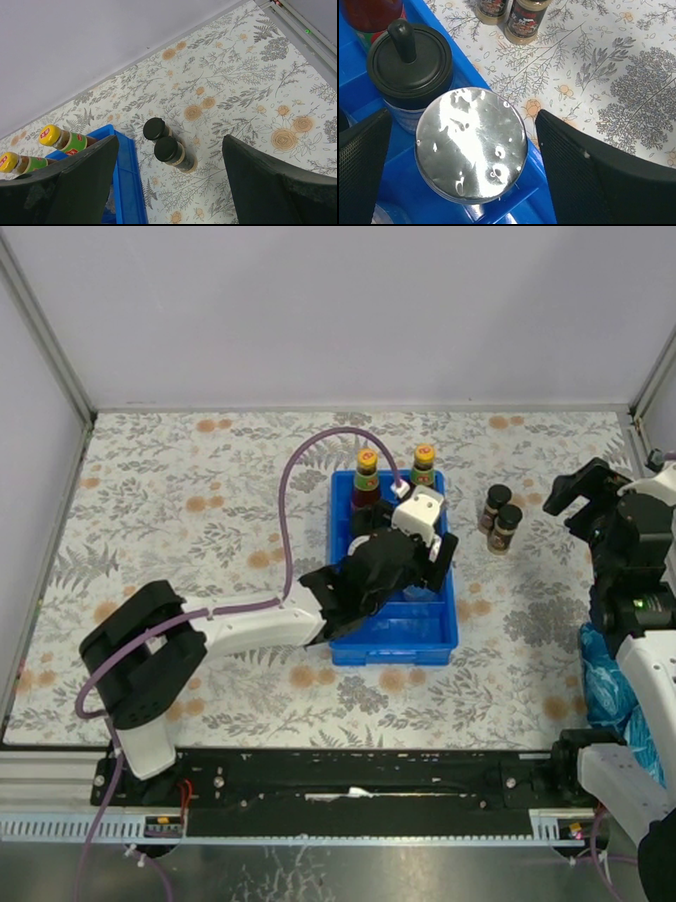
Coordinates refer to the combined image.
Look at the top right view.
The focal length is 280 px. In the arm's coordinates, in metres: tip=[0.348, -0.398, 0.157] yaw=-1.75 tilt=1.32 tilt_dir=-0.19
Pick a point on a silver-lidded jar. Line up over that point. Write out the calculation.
Silver-lidded jar: at (471, 143)
Going straight down, the gripper lands at: (464, 115)
Gap right in the picture ≈ 0.003 m
Gap up in the picture ≈ -0.017 m
Picture right, in the arm's axes = (cos(yaw), sin(yaw)) = (cos(-1.75), sin(-1.75)) = (-0.178, -0.984)
Picture up, in the arm's axes = (-sin(yaw), cos(yaw)) = (0.984, -0.178)
Move = gap right × picture right + gap up × picture up = 0.003 × (-0.178, -0.984) + (-0.017) × (0.984, -0.178) = (-0.017, 0.000) m
Target = tip + move = (0.348, -0.398) + (-0.017, 0.000) = (0.331, -0.398) m
Distance to move = √((-0.017)² + 0.000²) = 0.017 m
Lined up to begin with (within 0.02 m)? 0.017 < 0.02, so yes
